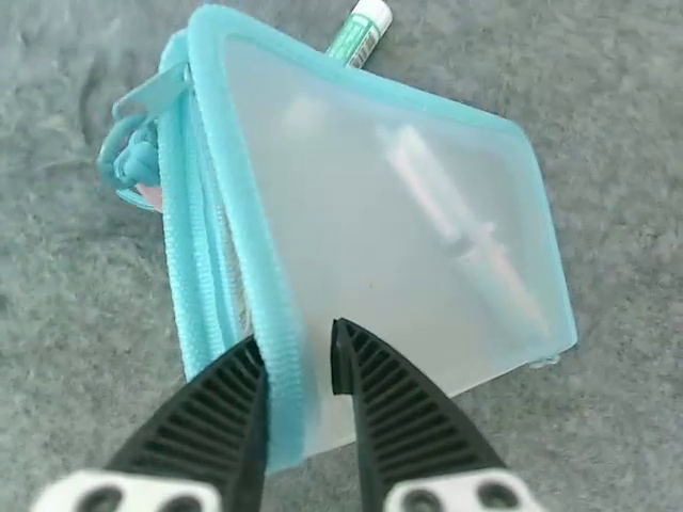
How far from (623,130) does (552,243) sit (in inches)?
3.34

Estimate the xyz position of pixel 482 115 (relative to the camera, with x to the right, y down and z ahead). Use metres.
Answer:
(0.065, -0.070, 0.240)

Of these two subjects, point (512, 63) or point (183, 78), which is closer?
point (183, 78)

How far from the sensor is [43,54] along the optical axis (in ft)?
0.745

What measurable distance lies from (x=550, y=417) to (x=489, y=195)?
12.4 centimetres

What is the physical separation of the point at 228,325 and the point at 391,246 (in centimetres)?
8.8

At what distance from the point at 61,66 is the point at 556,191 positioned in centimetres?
26.1

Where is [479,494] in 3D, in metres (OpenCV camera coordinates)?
(0.020, 0.037, 0.074)

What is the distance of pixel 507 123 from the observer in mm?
256

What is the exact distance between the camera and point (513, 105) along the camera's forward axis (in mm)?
269

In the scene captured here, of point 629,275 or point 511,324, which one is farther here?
point 629,275

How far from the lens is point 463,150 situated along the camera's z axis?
23.2 cm

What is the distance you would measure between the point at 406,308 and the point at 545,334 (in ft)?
0.297

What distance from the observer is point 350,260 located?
7.16 inches

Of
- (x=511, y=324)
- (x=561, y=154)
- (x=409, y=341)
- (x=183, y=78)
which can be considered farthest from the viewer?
(x=561, y=154)

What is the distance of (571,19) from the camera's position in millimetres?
278

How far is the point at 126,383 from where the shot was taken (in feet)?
0.733

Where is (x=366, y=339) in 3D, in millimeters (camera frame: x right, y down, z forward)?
(4, 21, 121)

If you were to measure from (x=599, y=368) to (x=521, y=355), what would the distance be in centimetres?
5.4

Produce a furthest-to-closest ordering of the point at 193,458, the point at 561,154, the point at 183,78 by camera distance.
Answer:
the point at 561,154 → the point at 183,78 → the point at 193,458

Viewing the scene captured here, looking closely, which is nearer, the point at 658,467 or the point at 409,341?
the point at 409,341

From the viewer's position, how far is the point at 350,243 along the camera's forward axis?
18.3cm

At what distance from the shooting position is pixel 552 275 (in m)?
0.252
